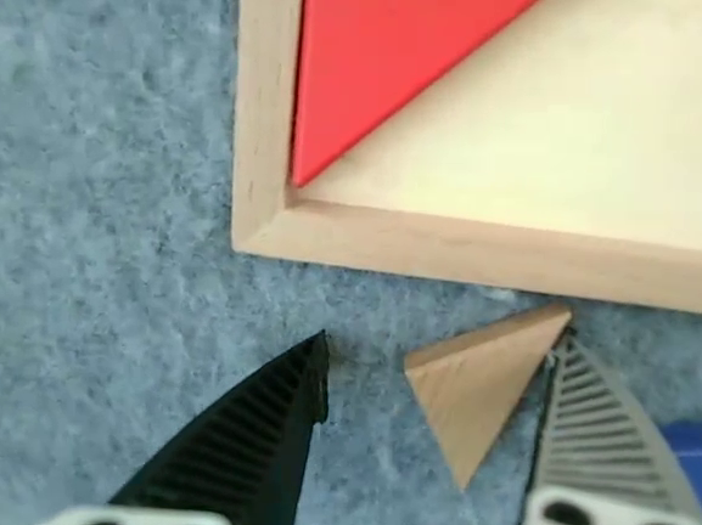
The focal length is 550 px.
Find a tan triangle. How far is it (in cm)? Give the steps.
Pixel: (469, 379)
Opposite edges: (429, 346), (517, 400)
Apparent size = √((517 - 429)² + (400 - 346)²) = 103 px
Actual size ≈ 2.2 cm
Depth = focal length × actual size / apparent size = 550 × 2.2 / 103 = 11.7 cm
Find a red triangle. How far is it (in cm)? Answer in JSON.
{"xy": [381, 38], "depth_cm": 8.6}
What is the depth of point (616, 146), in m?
0.097
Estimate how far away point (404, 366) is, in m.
0.117
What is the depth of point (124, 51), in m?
0.098
